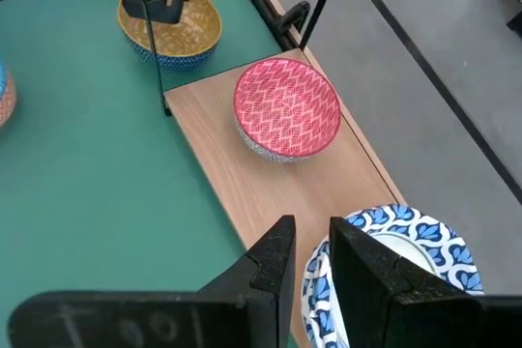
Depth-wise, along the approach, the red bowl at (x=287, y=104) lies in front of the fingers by 289 millimetres.
